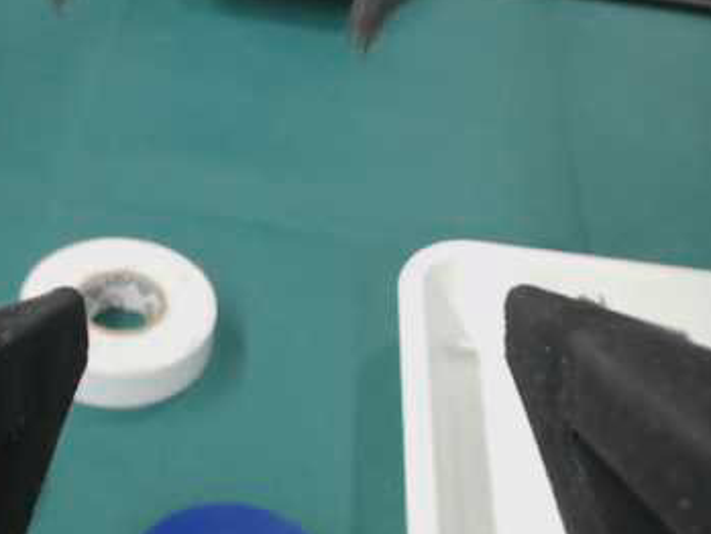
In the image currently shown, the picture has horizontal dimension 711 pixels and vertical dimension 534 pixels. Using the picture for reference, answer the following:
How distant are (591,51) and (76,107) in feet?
0.952

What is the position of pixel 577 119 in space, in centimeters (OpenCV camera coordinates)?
(11.4, -7.6, 68.2)

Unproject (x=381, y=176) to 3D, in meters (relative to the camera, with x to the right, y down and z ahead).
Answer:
(0.012, -0.042, 0.618)

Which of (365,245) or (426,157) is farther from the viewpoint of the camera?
(426,157)

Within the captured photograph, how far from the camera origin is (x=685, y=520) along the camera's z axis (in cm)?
10.3

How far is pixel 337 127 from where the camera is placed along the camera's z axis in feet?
2.107

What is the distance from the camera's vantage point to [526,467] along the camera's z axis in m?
0.497

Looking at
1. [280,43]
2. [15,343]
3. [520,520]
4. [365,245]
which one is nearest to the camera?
[15,343]

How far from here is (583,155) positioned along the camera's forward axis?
25.88 inches

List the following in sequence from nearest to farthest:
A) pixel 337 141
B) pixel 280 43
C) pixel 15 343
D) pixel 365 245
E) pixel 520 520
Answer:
pixel 15 343 → pixel 520 520 → pixel 365 245 → pixel 337 141 → pixel 280 43

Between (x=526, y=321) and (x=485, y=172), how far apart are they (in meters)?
0.488

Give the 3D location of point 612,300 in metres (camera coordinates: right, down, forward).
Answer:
(0.102, 0.013, 0.530)

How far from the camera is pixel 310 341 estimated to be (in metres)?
0.529

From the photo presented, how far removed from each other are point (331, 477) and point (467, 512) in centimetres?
5.0

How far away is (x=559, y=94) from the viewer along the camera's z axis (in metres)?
0.695

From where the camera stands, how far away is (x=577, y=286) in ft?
1.730

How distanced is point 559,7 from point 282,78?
0.193 metres

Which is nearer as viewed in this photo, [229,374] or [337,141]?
[229,374]

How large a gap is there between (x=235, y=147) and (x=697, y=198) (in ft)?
0.740

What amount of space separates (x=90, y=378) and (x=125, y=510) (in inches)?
2.05

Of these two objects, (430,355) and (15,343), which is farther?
(430,355)

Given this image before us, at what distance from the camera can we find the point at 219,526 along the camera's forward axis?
427mm

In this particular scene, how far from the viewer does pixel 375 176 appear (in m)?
0.618
